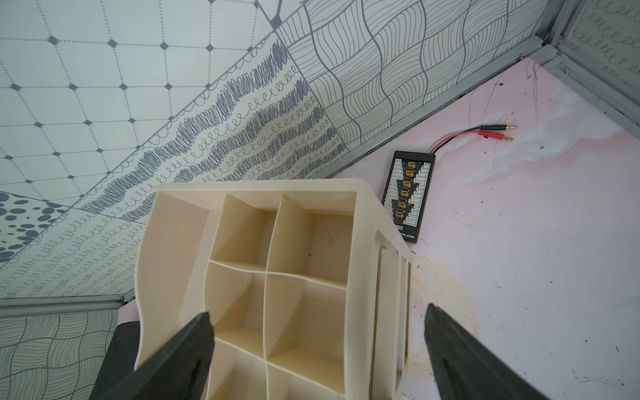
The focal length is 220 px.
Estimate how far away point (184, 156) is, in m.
0.352
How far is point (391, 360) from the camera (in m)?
0.188
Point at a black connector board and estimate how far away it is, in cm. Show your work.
Pixel: (412, 165)
Edge pixels: (385, 190), (425, 199)
Span in the image = sqrt((425 - 385)^2 + (199 - 190)^2) = 41 px
Physical span ≈ 6.5 cm
Depth = focal length * physical span / span in the image = 220 * 6.5 / 41 = 34.9 cm
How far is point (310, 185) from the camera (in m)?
0.136
